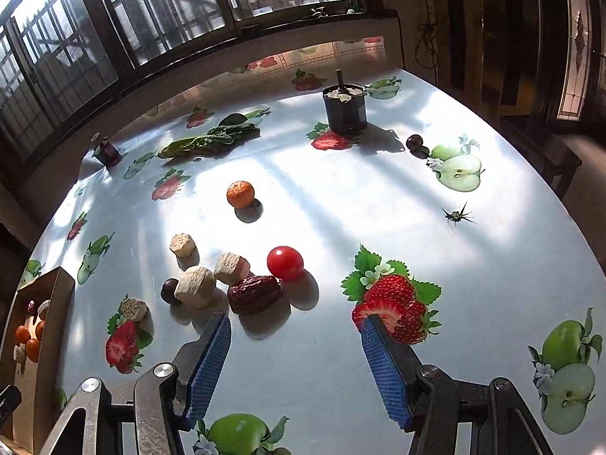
Q1. For my lab report, what is the width of the red tomato at (x=285, y=263)? I need it in millimeters. Reply in plain English.
A1. In reality, the red tomato at (x=285, y=263) is 30 mm wide.

